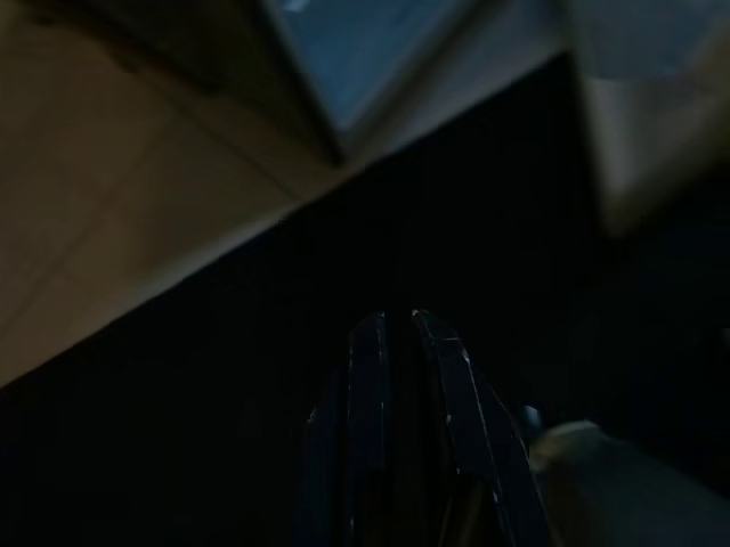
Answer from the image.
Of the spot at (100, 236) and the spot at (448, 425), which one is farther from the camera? The spot at (100, 236)
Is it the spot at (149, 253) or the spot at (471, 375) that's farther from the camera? The spot at (149, 253)
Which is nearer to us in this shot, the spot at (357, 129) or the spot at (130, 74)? The spot at (357, 129)
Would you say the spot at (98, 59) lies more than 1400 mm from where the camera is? Nope
